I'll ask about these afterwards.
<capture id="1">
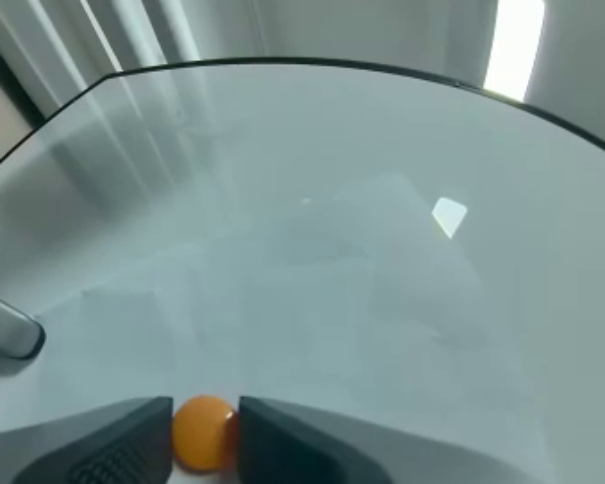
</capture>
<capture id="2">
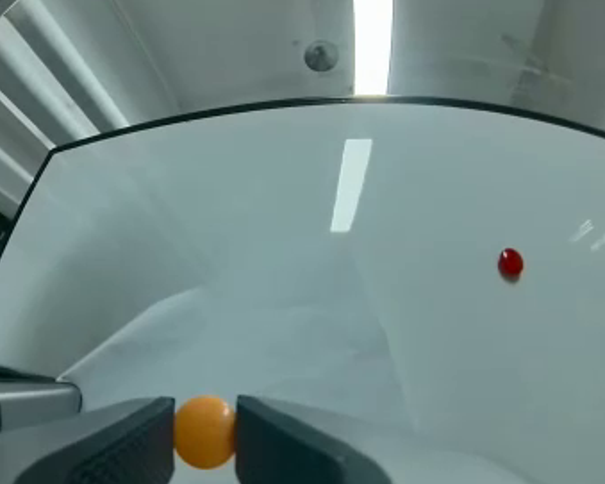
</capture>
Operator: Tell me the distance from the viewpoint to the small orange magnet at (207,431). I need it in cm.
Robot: 9.1
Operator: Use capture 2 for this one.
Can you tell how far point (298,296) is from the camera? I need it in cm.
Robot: 27.3
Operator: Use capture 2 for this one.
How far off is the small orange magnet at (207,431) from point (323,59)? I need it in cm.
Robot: 216.8
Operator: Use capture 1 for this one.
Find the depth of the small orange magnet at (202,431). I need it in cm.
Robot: 9.1
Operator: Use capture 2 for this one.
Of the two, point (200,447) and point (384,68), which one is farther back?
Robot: point (384,68)
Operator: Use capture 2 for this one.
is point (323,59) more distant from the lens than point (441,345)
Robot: Yes
